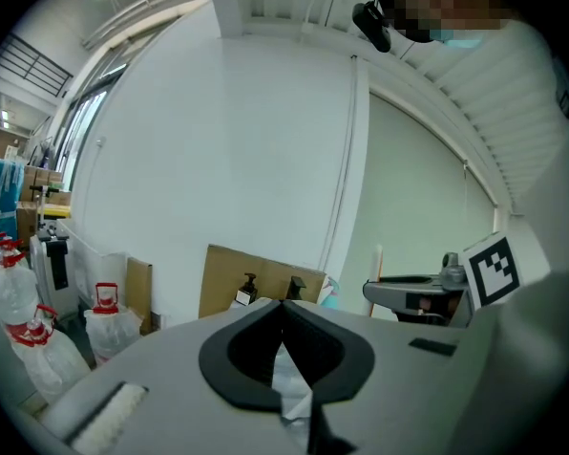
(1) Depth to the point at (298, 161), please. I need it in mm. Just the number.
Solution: 676
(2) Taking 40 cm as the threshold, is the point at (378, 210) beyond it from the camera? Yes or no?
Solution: Yes.
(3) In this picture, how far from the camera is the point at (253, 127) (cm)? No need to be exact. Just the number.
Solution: 65
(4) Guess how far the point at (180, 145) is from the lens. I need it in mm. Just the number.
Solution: 610
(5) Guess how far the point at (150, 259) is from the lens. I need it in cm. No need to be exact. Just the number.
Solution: 61
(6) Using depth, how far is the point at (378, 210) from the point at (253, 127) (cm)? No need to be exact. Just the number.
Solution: 89
